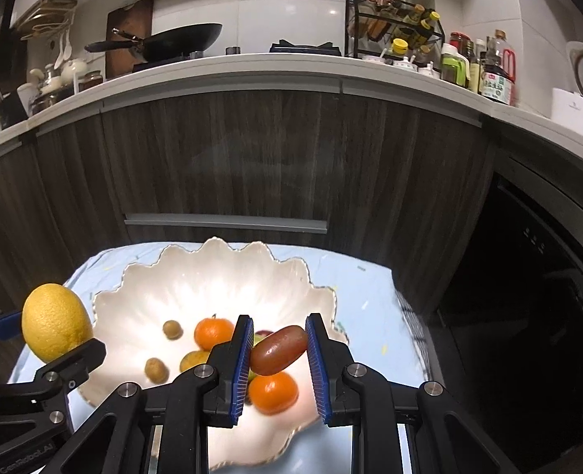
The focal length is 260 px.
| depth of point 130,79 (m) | 0.415 |
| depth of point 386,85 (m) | 0.442 |
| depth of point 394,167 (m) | 0.542 |
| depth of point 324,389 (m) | 0.070 |
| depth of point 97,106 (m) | 0.460 |
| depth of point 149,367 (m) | 0.214 |
